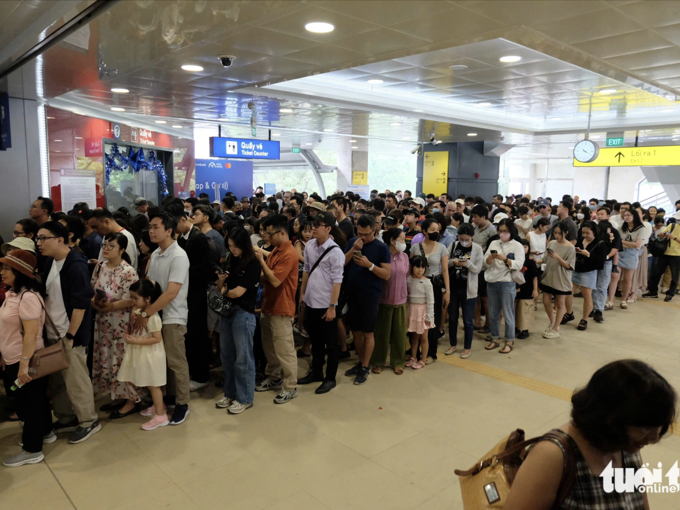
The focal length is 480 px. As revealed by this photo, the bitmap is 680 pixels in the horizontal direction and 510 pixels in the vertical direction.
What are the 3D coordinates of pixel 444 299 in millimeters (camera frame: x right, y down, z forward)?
(1143, 490, 5259)

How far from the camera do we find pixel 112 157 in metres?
9.97

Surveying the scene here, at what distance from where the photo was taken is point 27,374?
10.4 ft

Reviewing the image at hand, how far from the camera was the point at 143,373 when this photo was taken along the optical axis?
378 centimetres

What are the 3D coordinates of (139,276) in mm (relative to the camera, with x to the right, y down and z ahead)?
(-1889, 207, 4580)

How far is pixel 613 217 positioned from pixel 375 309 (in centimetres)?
647

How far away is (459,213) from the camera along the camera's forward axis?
7.63 meters

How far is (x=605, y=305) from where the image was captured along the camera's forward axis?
7.99 m

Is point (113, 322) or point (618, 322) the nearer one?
point (113, 322)

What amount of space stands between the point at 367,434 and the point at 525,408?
4.98 feet

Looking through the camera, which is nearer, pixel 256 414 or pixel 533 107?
pixel 256 414

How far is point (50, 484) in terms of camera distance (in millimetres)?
3176

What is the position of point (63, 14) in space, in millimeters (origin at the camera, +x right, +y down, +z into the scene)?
(-2210, -1927, 3885)

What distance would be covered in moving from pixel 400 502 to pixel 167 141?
1257 centimetres

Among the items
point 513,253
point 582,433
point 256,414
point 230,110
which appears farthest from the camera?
point 230,110

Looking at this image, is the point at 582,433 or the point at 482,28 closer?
the point at 582,433

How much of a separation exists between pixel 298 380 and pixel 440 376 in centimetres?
147

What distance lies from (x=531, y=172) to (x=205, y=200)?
2680 centimetres

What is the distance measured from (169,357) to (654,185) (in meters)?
20.5

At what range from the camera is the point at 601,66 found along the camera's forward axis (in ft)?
18.5

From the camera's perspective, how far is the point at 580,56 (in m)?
5.17

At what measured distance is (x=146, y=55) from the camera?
17.0 feet

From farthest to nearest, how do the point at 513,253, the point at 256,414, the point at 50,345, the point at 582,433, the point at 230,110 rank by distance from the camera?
the point at 230,110, the point at 513,253, the point at 256,414, the point at 50,345, the point at 582,433
